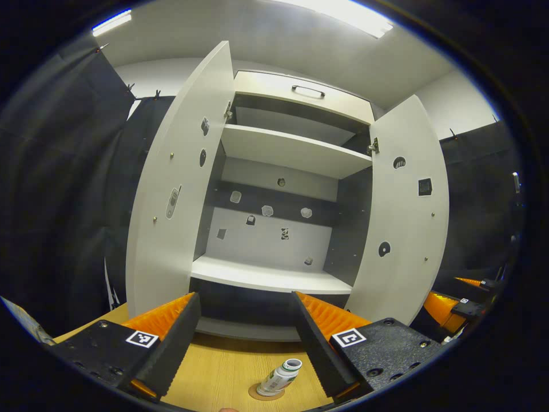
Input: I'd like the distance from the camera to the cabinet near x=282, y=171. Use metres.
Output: 0.738 metres
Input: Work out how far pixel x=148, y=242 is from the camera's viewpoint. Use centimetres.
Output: 19.4 centimetres
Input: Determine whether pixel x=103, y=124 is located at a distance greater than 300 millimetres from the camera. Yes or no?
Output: yes
